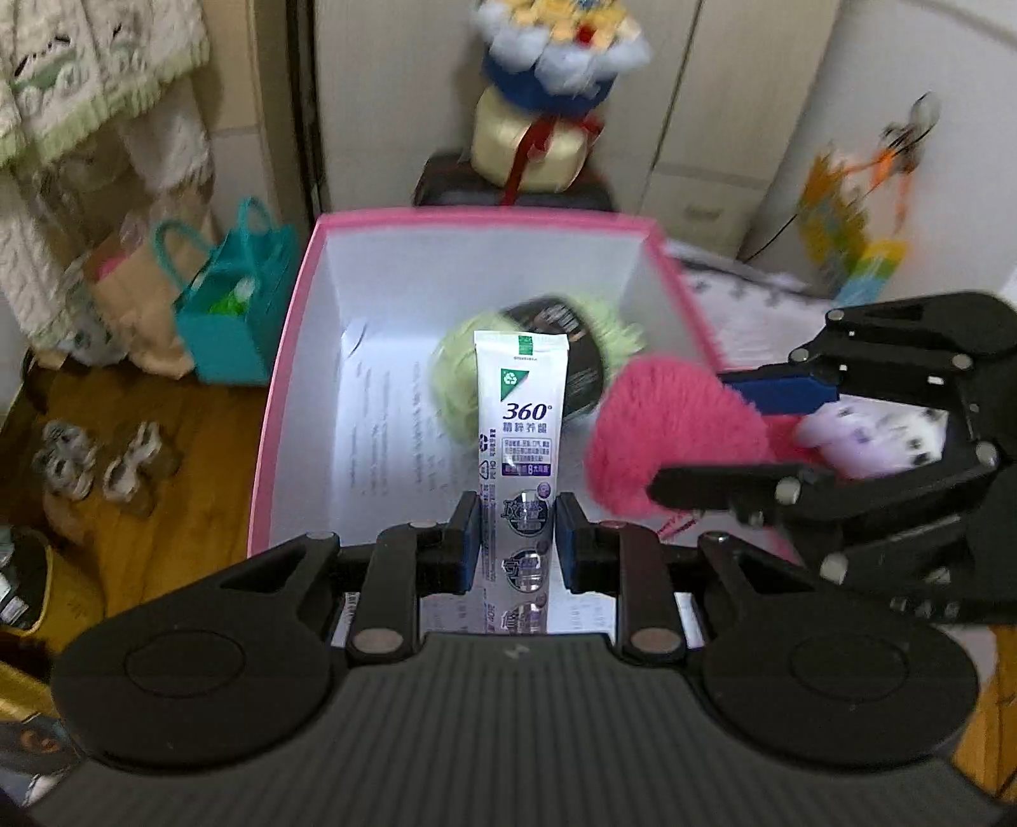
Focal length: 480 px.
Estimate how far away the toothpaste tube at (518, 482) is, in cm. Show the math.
True size ≈ 2.4 cm
Endpoints: (480, 482), (555, 482)
Size in pixels = 555 - 480 = 75 px
Distance = focal length × true size / size in pixels = 480 × 2.4 / 75 = 15.4 cm
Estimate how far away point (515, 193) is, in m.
0.723
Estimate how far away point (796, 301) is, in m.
0.480
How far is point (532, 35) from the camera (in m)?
0.477
